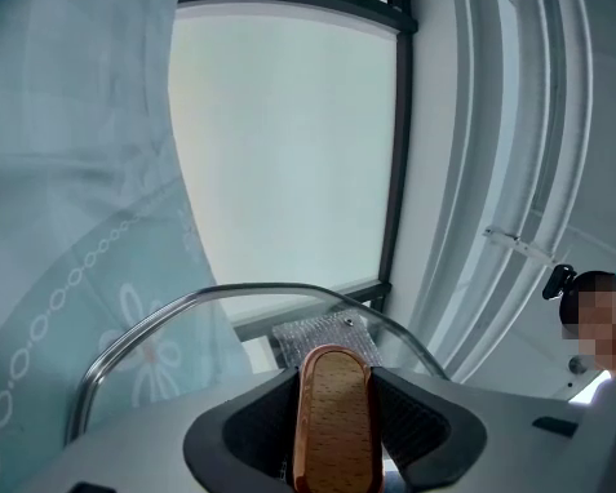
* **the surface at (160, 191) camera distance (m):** 0.331
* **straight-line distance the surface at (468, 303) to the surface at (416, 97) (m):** 1.254
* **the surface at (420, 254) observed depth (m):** 1.038
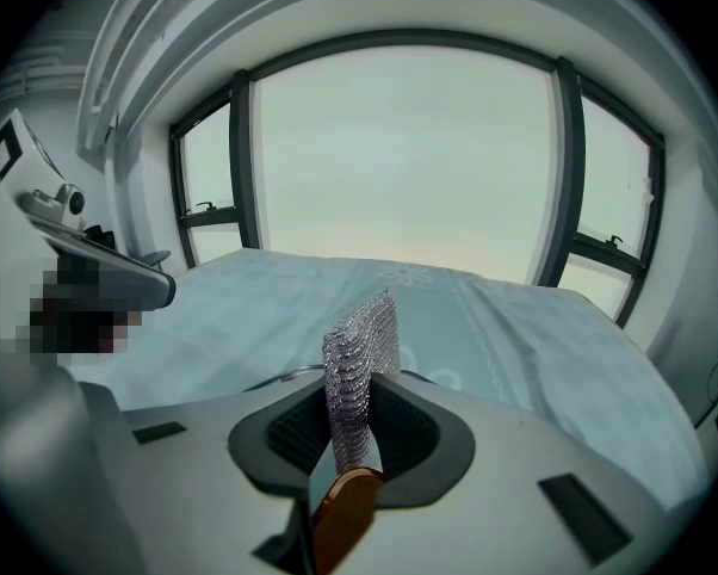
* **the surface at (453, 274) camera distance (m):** 0.488
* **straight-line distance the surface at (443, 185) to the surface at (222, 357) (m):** 0.921
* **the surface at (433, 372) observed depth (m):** 0.204
